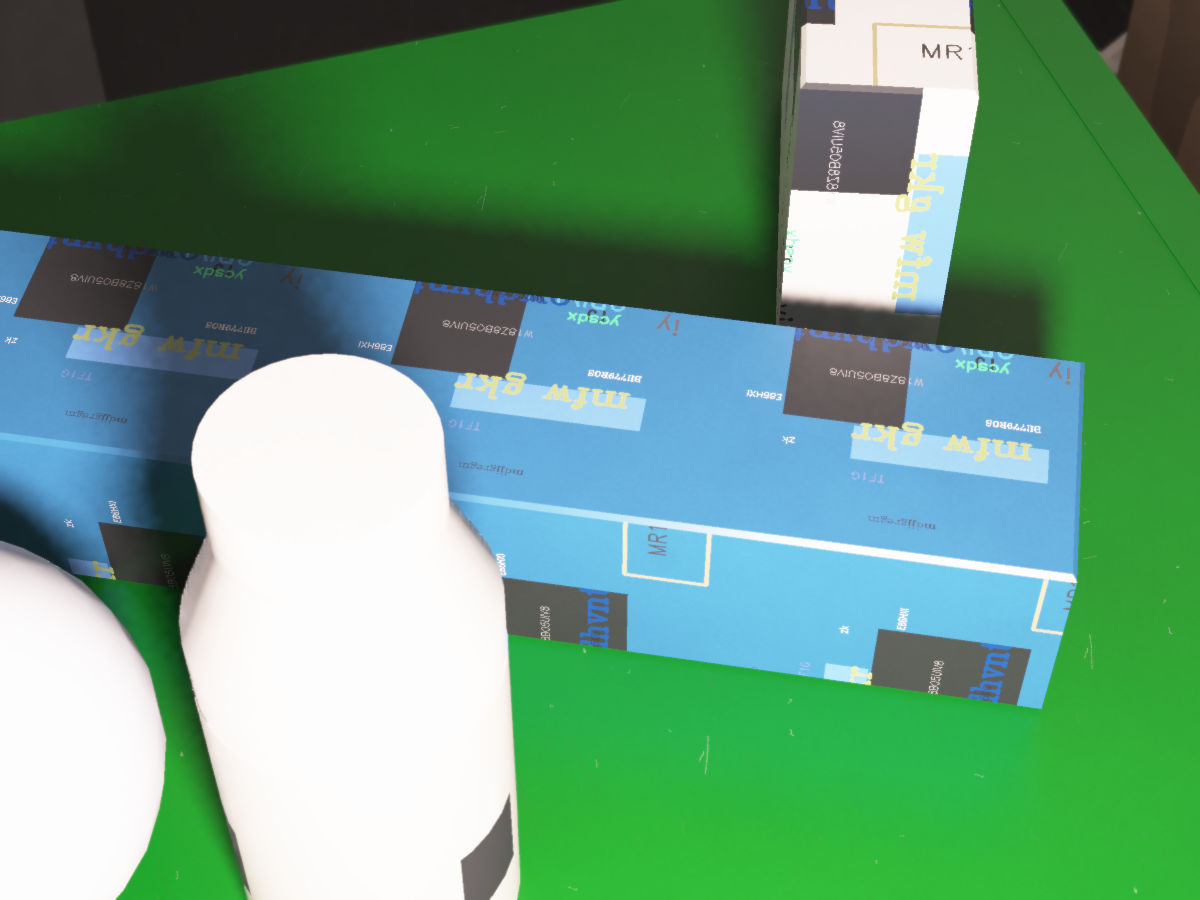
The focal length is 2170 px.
The distance separating the bottle at 348,644 and the box at 872,162 is roughly 15 centimetres.
The distance between the lens and the bottle at 348,644 is 26 centimetres.
In camera coordinates, the spot at 315,546 has a depth of 25 centimetres.
Comparing how far the spot at 513,10 and the box at 872,162 are from the camera, the farther is the spot at 513,10.
From the spot at 1120,299 to the spot at 17,451 it is 21 centimetres.
Seen from the camera, the spot at 731,139 lies at a depth of 45 centimetres.
Along the camera's viewing axis, the spot at 559,518 is 34 centimetres out.
